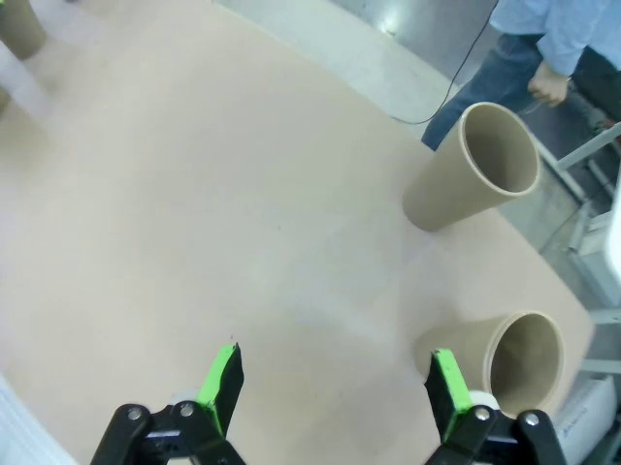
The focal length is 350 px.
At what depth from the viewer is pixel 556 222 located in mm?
1472

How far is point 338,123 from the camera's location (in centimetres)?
40.8

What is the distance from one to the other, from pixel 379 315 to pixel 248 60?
0.362m

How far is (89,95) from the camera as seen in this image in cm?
37.7

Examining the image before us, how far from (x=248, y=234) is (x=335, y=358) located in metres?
0.162

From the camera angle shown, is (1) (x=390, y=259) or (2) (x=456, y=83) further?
(2) (x=456, y=83)

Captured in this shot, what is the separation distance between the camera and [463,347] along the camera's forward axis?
265 millimetres

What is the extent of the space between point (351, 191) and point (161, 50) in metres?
0.331

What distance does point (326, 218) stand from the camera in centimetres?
38.3

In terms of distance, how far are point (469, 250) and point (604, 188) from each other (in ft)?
6.698

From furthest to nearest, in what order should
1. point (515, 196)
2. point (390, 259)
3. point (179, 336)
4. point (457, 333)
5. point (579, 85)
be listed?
point (579, 85)
point (390, 259)
point (179, 336)
point (457, 333)
point (515, 196)

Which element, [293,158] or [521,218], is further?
[521,218]

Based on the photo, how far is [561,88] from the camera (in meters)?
0.557

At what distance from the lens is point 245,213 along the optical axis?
1.225 feet

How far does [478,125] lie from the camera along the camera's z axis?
10.79 inches

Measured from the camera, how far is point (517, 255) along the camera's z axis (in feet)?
1.328

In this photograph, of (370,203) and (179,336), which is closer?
(179,336)

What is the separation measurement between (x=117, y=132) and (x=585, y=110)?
8.403 feet

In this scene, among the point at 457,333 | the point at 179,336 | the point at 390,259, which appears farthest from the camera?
the point at 390,259

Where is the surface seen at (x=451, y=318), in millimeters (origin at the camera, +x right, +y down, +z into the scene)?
(167, 84, 379)

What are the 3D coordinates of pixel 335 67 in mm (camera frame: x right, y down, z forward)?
(119, -821, 1440)

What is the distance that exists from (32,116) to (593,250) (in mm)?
2070

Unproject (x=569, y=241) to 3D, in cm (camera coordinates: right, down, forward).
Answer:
(136.2, -2.7, 146.3)
